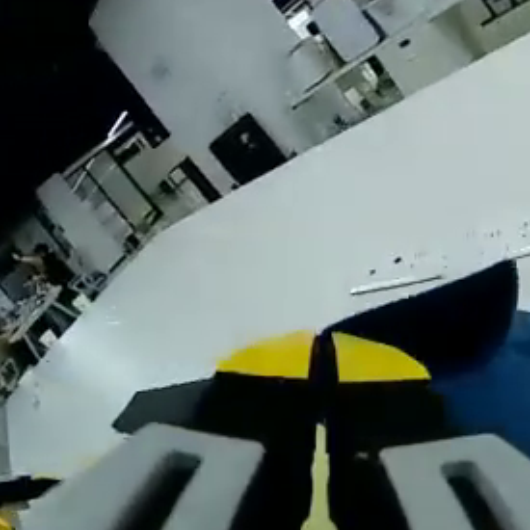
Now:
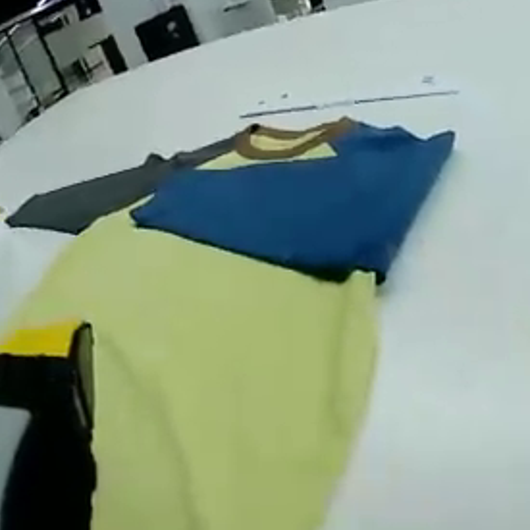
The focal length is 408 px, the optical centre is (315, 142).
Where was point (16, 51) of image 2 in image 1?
[98, 183]
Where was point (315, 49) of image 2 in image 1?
[412, 164]
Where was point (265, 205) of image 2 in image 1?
hidden
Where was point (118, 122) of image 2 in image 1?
[213, 288]
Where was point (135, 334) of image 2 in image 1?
out of view
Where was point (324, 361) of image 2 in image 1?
out of view
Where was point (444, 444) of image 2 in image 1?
out of view
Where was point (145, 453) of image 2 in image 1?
out of view
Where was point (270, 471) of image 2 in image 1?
out of view
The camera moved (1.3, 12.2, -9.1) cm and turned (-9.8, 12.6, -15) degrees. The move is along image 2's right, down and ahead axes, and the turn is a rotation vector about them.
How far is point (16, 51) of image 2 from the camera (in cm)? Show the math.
In image 1: (98, 183)
Lens distortion: too large to triangulate
Depth ≈ 482.0 cm
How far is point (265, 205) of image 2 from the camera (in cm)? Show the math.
In image 1: hidden, so can't triangulate
Depth ≈ 32.7 cm
